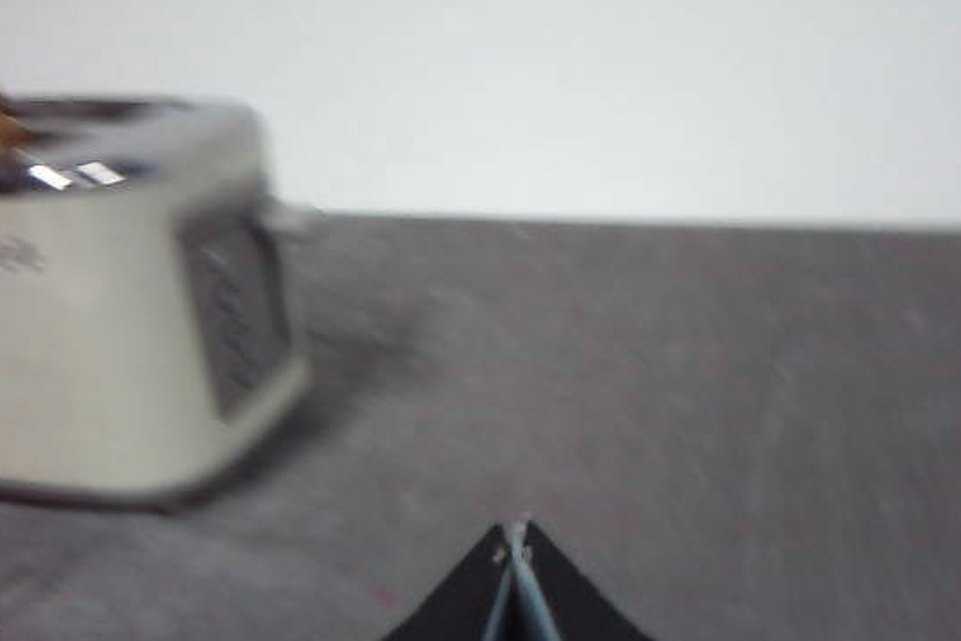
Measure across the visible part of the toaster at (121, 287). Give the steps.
True size ≈ 19.9 cm
Endpoints: (121, 100), (121, 501)
Apparent size = 501 − 100 = 401 px
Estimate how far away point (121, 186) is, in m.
0.328
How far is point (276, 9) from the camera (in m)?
0.719
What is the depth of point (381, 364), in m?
0.542
